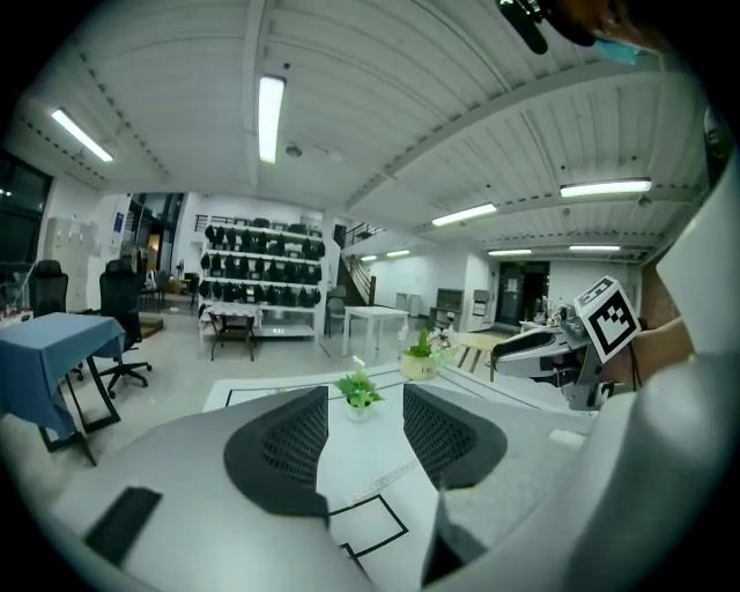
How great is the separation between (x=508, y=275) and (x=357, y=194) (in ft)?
18.139

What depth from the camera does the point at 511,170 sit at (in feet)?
5.517

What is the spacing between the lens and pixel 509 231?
11.778ft

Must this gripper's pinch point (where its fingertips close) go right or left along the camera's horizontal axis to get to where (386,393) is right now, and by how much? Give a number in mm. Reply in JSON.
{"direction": "right", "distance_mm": 44}

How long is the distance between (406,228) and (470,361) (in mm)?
3523

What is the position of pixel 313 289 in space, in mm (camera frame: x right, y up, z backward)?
(-975, 168, -3074)

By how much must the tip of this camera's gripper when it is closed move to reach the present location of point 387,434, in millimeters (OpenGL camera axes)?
(32, -217, -186)

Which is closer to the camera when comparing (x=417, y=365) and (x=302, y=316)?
(x=417, y=365)

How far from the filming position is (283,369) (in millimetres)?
1986

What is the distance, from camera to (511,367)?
0.180 metres

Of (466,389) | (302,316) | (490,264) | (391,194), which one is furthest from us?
(490,264)

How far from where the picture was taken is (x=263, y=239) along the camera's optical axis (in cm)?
249.7

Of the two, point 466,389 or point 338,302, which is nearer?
point 466,389

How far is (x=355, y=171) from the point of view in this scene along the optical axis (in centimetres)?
244.8

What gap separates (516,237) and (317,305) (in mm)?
5375

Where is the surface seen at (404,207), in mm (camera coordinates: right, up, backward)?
(796, 2016, -3548)

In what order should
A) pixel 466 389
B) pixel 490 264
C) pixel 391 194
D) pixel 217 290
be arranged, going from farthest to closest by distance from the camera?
pixel 490 264 → pixel 391 194 → pixel 217 290 → pixel 466 389

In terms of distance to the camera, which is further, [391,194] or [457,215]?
[391,194]

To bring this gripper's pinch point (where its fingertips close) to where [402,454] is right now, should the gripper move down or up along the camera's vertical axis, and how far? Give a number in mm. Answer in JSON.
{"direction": "down", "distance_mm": 223}

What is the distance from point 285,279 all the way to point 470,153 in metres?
3.323

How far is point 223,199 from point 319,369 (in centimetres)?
726.3

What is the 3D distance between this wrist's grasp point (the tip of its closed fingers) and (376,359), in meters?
2.734

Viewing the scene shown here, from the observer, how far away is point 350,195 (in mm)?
3285

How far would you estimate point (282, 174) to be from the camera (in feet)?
8.174

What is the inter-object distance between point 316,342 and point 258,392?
2.877 meters

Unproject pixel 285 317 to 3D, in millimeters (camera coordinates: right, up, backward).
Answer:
(-1868, -417, -3715)

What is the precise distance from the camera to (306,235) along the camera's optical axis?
2.913 metres
